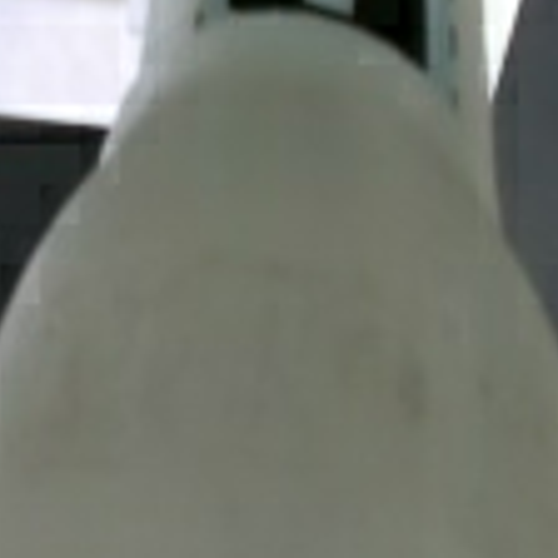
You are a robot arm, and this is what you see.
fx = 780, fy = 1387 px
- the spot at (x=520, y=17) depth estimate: 0.220 metres.
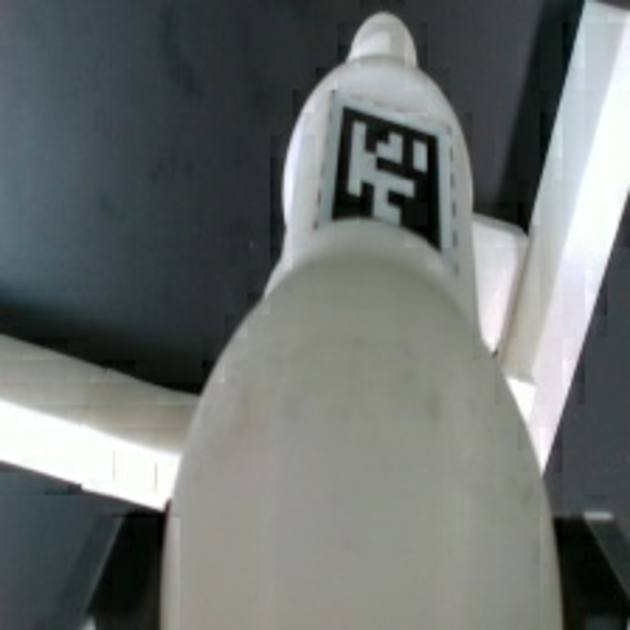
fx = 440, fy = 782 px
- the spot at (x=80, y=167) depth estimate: 0.211 metres.
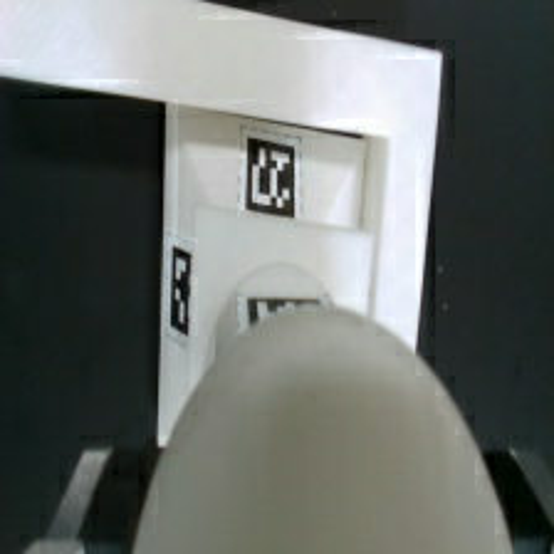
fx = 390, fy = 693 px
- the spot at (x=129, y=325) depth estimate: 0.178 metres.
